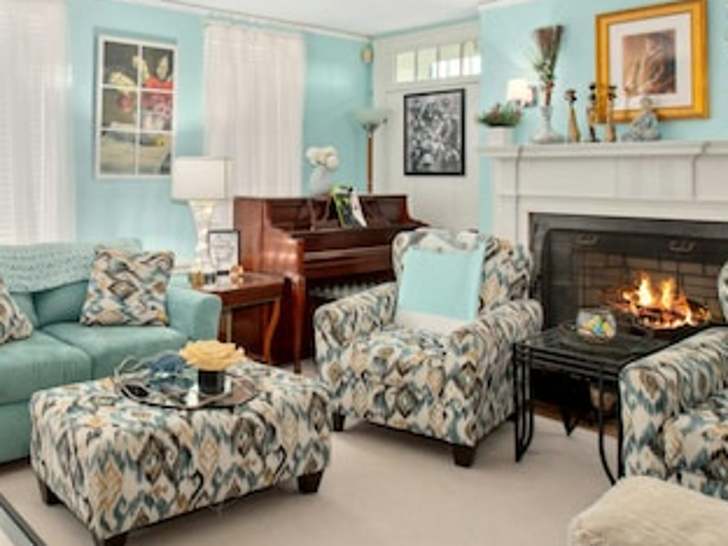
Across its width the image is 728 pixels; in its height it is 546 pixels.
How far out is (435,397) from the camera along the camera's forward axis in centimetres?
365

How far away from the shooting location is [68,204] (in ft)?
15.1

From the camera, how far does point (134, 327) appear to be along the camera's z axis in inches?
159

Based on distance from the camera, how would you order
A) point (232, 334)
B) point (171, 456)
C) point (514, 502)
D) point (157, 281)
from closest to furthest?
point (171, 456), point (514, 502), point (157, 281), point (232, 334)

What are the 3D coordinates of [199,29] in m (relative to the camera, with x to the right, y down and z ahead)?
(-1.13, -1.66, 5.38)

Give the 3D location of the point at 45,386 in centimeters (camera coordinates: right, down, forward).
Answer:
(-143, 51, 336)

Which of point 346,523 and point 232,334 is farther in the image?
point 232,334

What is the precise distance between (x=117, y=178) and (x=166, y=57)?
89 cm

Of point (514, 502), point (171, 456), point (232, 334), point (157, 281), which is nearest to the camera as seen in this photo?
point (171, 456)

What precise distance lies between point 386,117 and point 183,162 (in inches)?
75.3

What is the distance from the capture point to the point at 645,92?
494cm

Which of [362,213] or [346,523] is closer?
[346,523]

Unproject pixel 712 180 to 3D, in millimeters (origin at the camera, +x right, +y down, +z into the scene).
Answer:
(1791, -472, 4640)

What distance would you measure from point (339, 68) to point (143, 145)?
1.91 m

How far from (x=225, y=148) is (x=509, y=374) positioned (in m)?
2.70

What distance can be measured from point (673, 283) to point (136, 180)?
3277mm

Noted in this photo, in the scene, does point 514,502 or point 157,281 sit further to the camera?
point 157,281

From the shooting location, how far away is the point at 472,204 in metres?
6.06

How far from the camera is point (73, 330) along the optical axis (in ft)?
12.9

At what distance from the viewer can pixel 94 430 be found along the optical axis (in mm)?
2569

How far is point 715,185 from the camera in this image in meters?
4.63

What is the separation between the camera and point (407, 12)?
576cm

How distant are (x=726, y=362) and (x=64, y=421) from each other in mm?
2487
